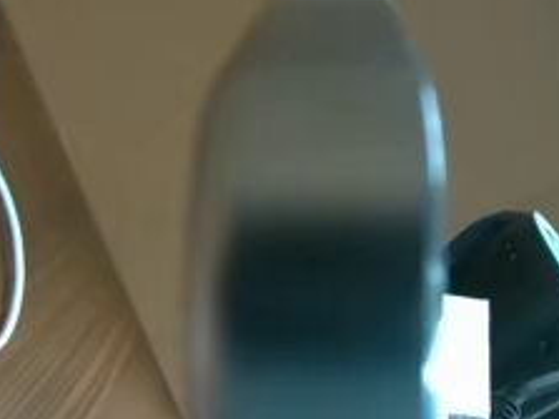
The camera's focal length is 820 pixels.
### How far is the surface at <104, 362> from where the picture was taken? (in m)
0.844m

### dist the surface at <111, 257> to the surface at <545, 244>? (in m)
0.778m

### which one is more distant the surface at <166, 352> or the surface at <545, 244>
The surface at <166, 352>

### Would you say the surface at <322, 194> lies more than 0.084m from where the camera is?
Nope

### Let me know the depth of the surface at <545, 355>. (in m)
0.230m

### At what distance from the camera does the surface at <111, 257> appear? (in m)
0.960m

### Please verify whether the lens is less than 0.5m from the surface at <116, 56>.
Nope

